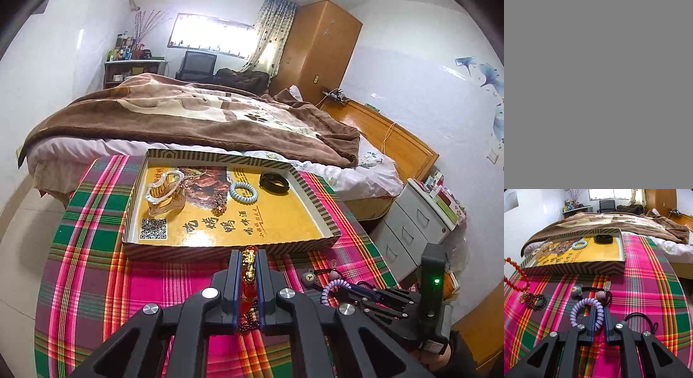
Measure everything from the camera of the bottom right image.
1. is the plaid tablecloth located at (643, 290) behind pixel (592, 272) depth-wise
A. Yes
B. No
B
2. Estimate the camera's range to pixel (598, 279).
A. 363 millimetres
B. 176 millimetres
B
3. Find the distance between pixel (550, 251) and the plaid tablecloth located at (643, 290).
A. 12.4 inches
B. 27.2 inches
A
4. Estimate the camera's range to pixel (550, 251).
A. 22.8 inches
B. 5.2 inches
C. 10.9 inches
C
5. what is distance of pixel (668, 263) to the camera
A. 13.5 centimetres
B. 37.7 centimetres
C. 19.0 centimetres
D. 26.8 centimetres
C
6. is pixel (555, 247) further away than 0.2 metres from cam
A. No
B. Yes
B
